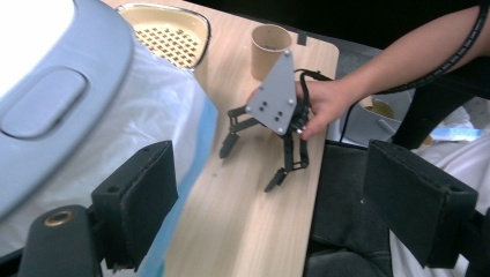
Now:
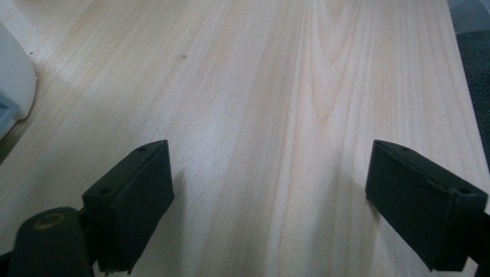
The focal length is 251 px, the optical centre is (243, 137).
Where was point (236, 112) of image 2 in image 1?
[232, 201]
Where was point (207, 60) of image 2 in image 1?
[223, 178]
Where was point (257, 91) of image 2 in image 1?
[240, 193]
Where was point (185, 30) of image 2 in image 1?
[215, 161]
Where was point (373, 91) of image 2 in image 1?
[281, 197]
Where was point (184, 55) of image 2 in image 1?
[215, 174]
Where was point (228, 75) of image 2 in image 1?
[230, 185]
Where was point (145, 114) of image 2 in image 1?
[201, 199]
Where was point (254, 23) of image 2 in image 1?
[242, 161]
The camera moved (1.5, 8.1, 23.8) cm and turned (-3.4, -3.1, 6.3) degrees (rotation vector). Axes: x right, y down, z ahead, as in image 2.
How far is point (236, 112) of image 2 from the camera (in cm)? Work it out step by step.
Same point in image 1: (232, 201)
Lens distortion: small
Corrected for the turn = (232, 201) rotated by (3.4, 3.1, -6.3) degrees = (252, 185)
Disparity in y = 185 - 112 = 73 px
Pixels from centre = 185 - 137 = 48 px
Depth = (focal length * move down - pixels from centre * move ahead) / disparity = (251 * 8.1 - 48 * 23.8) / 73 = (2033.1 - 1142.4) / 73 = 890.7 / 73 = 12.2 cm
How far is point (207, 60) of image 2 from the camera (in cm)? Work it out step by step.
Same point in image 1: (223, 178)
Lens distortion: small
Corrected for the turn = (223, 178) rotated by (3.4, 3.1, -6.3) degrees = (240, 164)
Disparity in y = 164 - 60 = 104 px
Pixels from centre = 164 - 137 = 27 px
Depth = (focal length * move down - pixels from centre * move ahead) / disparity = (251 * 8.1 - 27 * 23.8) / 104 = (2033.1 - 642.6) / 104 = 1390.5 / 104 = 13.4 cm
